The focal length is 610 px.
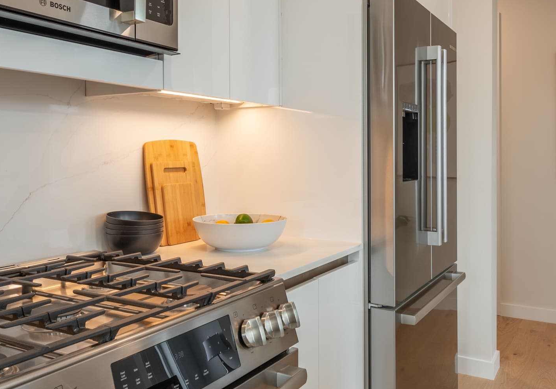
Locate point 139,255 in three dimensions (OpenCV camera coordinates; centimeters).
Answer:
(-37, 16, 164)

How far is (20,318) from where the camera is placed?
39.6 inches

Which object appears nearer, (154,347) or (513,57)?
(154,347)

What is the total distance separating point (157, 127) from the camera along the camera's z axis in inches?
76.5

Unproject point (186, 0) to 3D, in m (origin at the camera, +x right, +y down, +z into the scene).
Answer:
(-0.25, -0.52, 1.62)

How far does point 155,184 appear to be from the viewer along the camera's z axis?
74.4 inches

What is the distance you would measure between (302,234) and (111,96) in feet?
2.61

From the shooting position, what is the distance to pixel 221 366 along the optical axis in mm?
1175

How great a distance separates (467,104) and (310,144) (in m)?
1.50

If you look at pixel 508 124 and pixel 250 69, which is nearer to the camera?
pixel 250 69

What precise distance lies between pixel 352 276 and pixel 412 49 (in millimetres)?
808

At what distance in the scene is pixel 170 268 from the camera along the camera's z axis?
1.52 metres

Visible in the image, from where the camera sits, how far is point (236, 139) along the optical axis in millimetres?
2207

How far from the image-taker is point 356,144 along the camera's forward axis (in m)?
1.97

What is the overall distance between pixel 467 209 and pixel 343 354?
1.65 meters

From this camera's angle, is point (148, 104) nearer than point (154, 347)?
No

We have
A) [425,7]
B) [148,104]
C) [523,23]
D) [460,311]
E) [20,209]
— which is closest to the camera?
[20,209]

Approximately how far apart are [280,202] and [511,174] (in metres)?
2.76

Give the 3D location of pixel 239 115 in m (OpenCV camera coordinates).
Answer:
(-0.14, -0.29, 2.19)

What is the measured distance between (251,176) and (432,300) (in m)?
0.80

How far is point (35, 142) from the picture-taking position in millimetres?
1550

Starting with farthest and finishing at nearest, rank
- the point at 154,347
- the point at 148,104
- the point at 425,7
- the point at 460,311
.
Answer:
1. the point at 460,311
2. the point at 425,7
3. the point at 148,104
4. the point at 154,347

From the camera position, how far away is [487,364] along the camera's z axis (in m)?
3.26
